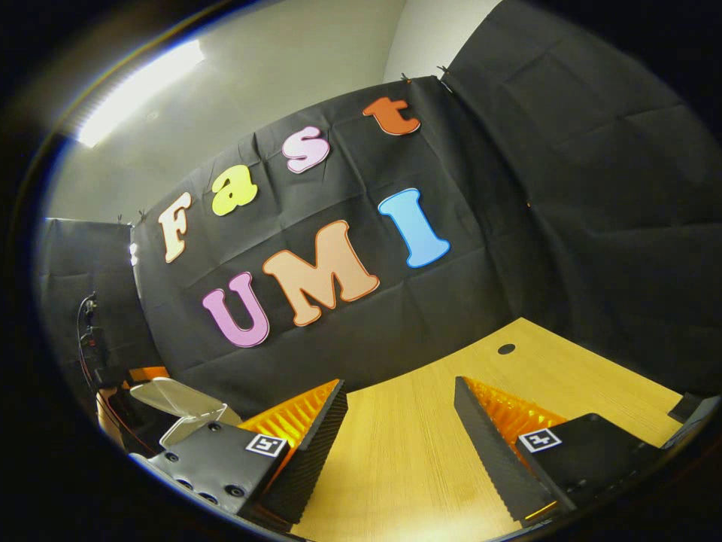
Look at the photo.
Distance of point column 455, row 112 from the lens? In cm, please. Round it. roughly 104 centimeters
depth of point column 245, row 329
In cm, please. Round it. roughly 103 centimeters
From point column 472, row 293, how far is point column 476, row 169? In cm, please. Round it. roughly 67 centimeters
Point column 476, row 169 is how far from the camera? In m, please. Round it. roughly 1.00 meters
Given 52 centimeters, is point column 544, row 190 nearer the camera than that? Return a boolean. false
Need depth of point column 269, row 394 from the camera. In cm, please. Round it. roughly 99 centimeters
